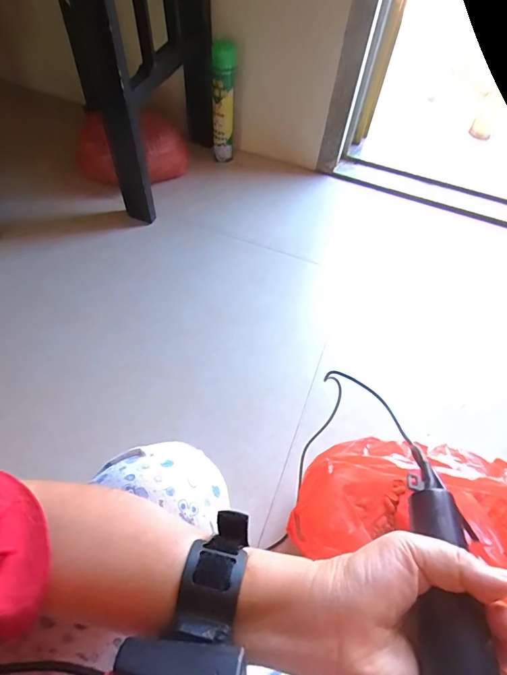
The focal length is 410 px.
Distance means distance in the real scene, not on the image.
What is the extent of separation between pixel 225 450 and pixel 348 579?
0.67 meters

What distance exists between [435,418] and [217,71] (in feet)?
3.61

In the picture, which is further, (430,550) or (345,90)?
(345,90)

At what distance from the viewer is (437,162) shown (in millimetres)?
1914

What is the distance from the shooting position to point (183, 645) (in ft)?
0.72

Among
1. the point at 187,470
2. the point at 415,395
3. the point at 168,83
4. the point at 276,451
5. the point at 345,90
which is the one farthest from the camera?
the point at 345,90

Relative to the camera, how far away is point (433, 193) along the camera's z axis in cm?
145.9

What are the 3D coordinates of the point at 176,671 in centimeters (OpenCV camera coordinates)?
(-3.9, 17.1, 20.9)

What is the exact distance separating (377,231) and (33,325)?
3.498 ft

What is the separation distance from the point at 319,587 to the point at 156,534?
0.342ft

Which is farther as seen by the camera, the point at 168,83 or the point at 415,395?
the point at 168,83

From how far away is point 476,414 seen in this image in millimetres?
971

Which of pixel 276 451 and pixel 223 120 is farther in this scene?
pixel 223 120

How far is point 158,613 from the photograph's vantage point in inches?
9.54

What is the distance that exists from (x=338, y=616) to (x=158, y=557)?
11.0cm

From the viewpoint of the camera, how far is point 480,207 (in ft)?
4.73

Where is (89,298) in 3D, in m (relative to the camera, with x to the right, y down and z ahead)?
(-0.441, -0.106, 1.098)

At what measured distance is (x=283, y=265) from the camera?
47.41 inches

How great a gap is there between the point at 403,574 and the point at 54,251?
1.07 meters

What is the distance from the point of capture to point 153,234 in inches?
44.90

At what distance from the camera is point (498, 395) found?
1009mm

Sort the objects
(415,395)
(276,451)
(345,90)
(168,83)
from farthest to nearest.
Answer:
(345,90) → (168,83) → (415,395) → (276,451)

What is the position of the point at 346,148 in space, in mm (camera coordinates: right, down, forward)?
(327, -663, 1432)
